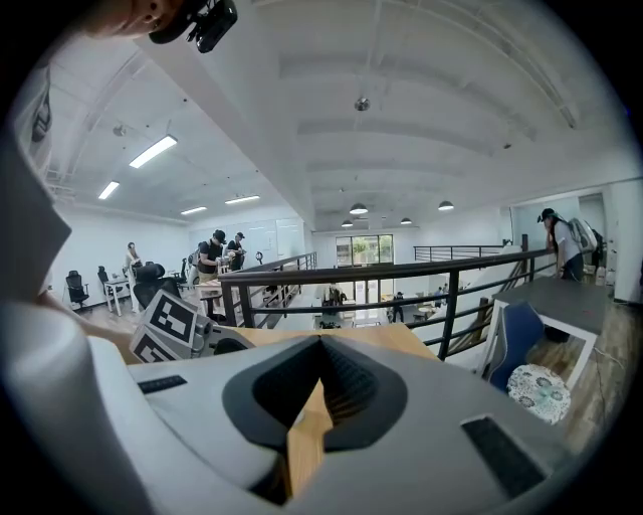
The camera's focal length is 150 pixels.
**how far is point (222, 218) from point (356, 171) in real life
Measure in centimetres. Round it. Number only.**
527

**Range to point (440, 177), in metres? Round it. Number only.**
4.11

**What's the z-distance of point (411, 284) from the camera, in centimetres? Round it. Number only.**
713

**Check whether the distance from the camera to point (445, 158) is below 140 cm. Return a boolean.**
False

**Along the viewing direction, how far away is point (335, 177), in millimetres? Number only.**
4554

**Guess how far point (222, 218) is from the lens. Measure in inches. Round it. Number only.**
211

